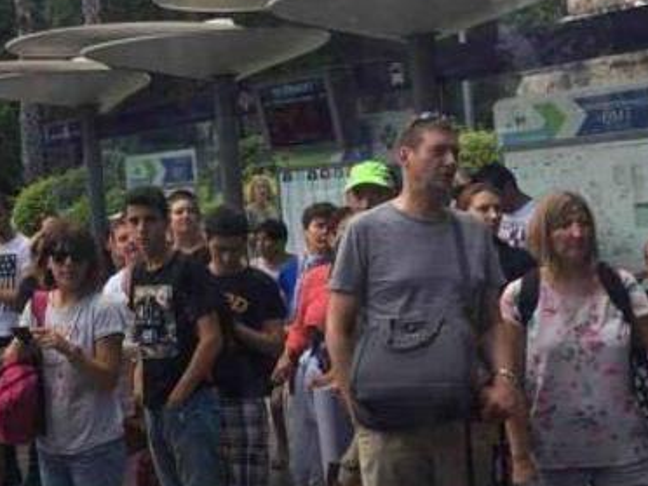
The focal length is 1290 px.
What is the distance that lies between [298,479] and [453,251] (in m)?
2.26

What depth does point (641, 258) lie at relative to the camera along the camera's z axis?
6785 mm

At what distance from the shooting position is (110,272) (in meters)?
7.83

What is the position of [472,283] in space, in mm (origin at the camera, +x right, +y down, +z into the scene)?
(439, 119, 3962)

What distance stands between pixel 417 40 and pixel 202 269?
3398mm

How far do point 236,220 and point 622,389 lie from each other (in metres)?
1.65

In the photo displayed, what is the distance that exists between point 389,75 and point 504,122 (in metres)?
1.72

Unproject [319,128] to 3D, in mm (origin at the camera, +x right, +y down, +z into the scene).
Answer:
(-32, -779, 8815)

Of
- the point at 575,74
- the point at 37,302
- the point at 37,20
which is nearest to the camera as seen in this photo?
the point at 37,302

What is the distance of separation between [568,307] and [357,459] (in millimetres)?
820

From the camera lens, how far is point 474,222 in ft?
13.4

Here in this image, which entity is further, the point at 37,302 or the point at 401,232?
the point at 37,302

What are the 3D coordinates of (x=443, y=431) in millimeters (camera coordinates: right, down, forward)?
(350, 560, 3952)

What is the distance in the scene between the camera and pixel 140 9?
93.4 ft

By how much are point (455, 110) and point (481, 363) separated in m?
5.08

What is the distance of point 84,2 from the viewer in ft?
83.6

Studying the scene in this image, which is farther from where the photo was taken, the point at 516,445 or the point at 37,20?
the point at 37,20

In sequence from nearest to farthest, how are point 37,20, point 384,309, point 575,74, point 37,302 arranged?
point 384,309 → point 37,302 → point 575,74 → point 37,20

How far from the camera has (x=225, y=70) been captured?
9202 millimetres

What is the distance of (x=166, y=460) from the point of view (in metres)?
4.96

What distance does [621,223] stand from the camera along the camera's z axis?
6.89m

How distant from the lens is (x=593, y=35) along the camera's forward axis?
723cm

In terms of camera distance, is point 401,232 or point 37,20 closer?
point 401,232
